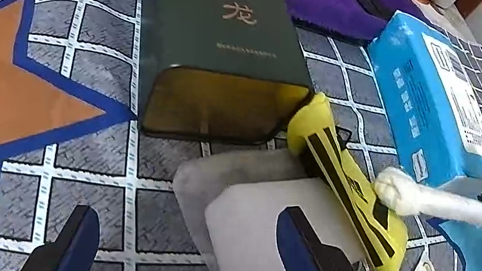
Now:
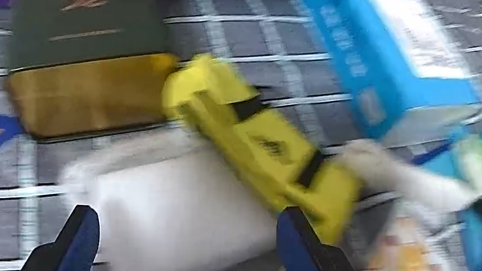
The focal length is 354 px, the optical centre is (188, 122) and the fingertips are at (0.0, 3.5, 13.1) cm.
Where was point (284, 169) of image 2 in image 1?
[366, 206]
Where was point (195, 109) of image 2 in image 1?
[321, 144]
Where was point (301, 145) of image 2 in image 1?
[368, 186]
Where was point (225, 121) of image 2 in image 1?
[336, 158]
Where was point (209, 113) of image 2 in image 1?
[330, 150]
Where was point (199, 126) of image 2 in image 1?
[317, 158]
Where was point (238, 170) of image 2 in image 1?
[346, 202]
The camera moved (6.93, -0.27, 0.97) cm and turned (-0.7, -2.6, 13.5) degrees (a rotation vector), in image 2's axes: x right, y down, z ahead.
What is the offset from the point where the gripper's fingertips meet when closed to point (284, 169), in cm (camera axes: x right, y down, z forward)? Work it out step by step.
In image 1: (366, 206)
Lens distortion: too large to triangulate
Depth by eye: about 15.0 cm
Right of the camera = (x - centre x) * depth / focal length = (284 - 188) * 15.0 / 354 = 4.1 cm
Down from the camera = (y - centre y) * depth / focal length = (169 - 122) * 15.0 / 354 = 2.0 cm
Offset = (right, down, depth) - fingertips = (4.1, 2.0, 15.0) - (0.0, 3.5, 13.1) = (4.1, -1.5, 1.9) cm
Between the fingers? no
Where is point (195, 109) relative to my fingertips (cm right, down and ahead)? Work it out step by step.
In image 1: (321, 144)
Lens distortion: small
Without the rotation = (321, 144) rotated by (0.7, 2.6, -13.5) degrees = (340, 106)
Parallax in x = 340 - 195 = 145 px
Pixels from centre = 340 - 188 = 152 px
Depth = (focal length * move right - pixels from centre * move ahead) / parallax = (354 * 6.93 - 152 * 0.97) / 145 = (2453.22 - 147.44) / 145 = 2305.78 / 145 = 15.9 cm
Right of the camera = (x - centre x) * depth / focal length = (195 - 188) * 15.9 / 354 = 0.3 cm
Down from the camera = (y - centre y) * depth / focal length = (109 - 122) * 15.9 / 354 = -0.6 cm
Offset = (right, down, depth) - fingertips = (0.3, -0.6, 15.9) - (0.0, 3.5, 13.1) = (0.3, -4.1, 2.8) cm
Between the fingers? no
